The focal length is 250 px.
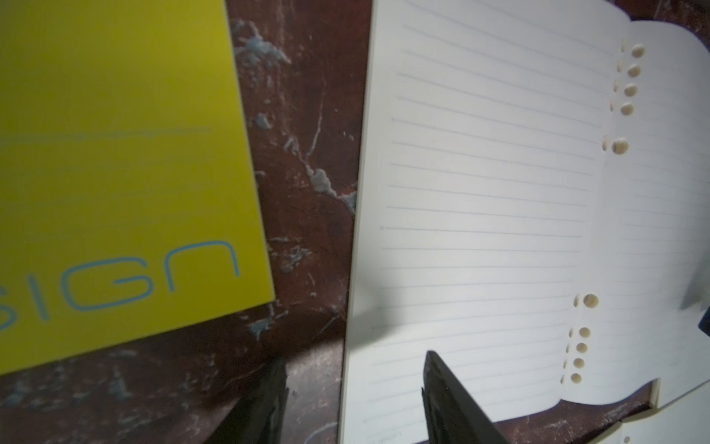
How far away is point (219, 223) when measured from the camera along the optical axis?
81 mm

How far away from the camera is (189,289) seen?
8.1cm

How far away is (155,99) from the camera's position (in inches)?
2.88

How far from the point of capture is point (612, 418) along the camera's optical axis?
0.189 meters

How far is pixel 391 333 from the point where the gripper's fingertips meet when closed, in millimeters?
23

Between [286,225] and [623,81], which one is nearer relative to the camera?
[286,225]

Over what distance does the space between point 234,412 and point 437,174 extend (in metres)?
0.104

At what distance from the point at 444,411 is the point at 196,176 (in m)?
0.101

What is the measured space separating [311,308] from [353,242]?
0.030 m

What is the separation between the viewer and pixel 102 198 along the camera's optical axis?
72mm

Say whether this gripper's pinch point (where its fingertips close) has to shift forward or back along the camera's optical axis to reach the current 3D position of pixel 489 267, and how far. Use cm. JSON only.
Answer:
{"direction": "forward", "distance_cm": 2.9}

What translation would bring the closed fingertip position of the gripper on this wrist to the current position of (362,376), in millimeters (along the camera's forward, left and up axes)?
(14, -4, -14)

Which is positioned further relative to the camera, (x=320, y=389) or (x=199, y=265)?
(x=320, y=389)

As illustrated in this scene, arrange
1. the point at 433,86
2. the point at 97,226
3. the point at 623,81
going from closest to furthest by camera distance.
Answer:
the point at 97,226, the point at 433,86, the point at 623,81

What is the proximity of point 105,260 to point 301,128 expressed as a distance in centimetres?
7.1

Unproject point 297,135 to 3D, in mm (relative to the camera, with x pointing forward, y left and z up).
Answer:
(89, 20, 28)

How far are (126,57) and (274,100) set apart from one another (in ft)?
0.132

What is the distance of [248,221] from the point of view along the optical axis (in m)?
0.084

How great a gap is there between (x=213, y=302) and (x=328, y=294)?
0.134 ft

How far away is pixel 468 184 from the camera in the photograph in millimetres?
114

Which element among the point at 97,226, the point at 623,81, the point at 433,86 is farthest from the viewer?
the point at 623,81

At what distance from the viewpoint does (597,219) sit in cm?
14.6

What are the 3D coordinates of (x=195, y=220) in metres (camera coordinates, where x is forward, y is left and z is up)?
(0.080, 0.051, 0.000)

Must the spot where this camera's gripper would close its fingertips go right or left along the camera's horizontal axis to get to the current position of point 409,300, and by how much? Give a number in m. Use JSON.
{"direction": "right", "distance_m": 0.025}

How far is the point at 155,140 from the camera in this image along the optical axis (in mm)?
74

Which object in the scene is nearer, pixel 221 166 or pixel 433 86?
pixel 221 166

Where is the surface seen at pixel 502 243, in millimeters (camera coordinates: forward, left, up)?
(125, -75, -11)
